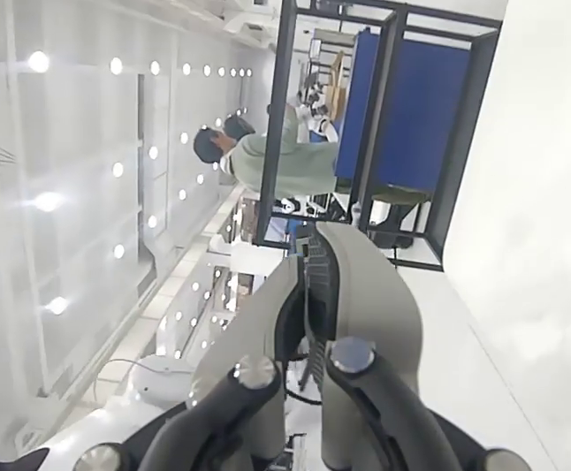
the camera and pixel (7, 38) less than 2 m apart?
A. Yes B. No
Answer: B.
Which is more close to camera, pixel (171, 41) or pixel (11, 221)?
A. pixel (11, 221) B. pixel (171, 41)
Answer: A.
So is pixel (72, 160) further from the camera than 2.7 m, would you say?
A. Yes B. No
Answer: A.
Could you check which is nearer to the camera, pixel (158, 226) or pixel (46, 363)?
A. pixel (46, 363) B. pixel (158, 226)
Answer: A.
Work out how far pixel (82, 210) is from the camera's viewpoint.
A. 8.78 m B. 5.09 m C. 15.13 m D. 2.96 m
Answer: B.
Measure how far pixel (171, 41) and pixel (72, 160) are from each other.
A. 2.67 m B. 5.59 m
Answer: A.
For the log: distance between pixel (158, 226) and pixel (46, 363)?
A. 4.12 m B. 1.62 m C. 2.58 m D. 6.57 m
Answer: C.
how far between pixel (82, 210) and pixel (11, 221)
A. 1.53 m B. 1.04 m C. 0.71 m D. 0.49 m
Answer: B.
